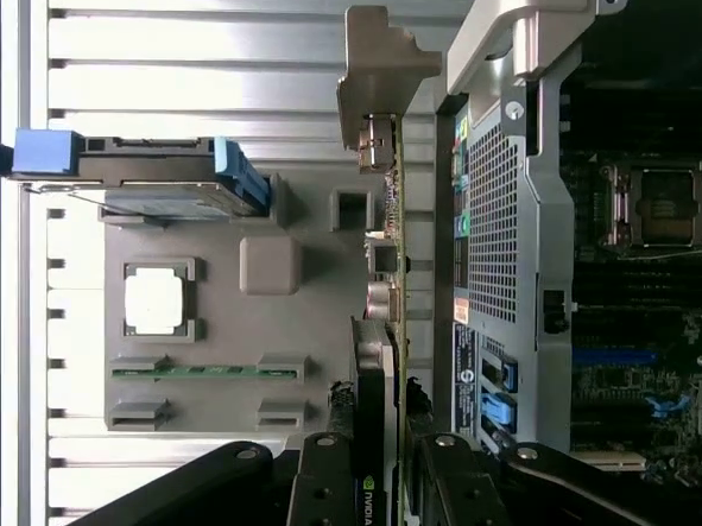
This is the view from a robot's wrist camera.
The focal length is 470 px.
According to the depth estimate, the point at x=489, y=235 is 283 mm from the camera.
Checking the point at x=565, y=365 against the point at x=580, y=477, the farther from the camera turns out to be the point at x=565, y=365.
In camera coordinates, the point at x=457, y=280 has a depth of 350 mm.
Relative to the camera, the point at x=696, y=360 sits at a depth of 364 mm.
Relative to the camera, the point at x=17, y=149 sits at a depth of 215 mm.
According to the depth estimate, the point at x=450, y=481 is 88 mm from the camera.
